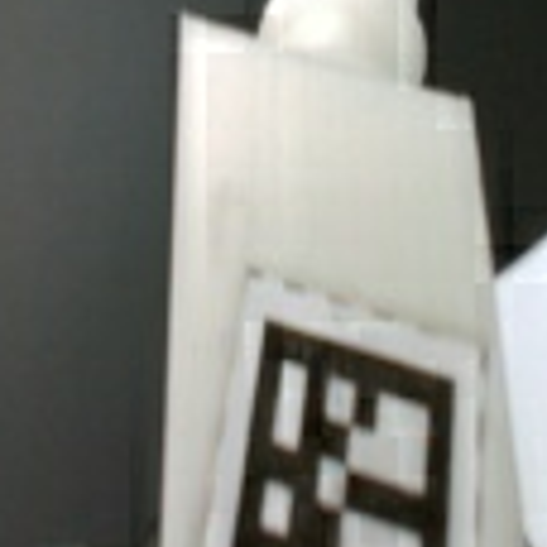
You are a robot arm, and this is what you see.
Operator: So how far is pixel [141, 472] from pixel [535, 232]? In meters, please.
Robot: It's about 0.117 m.
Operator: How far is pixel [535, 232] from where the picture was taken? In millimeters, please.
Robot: The camera is 217 mm from pixel [535, 232].
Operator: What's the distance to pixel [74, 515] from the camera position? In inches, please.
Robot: The depth is 7.9 in.
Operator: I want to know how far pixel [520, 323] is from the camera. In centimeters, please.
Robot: Depth: 20.8 cm.
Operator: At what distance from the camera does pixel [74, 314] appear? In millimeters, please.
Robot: Maybe 223 mm.
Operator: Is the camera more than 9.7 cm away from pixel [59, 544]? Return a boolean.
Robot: True
